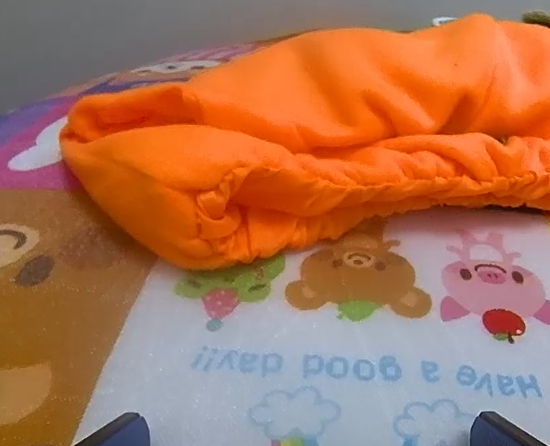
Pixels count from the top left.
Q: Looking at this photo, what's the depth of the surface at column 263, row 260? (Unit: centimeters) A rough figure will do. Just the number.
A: 21
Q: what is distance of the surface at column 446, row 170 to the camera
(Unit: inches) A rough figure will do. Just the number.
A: 8
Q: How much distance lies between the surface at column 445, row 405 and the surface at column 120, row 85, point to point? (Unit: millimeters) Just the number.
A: 440
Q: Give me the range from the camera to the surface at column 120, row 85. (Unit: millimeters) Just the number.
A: 479
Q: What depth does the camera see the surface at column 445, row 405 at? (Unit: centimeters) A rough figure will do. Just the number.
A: 15
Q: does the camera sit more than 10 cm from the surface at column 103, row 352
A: yes
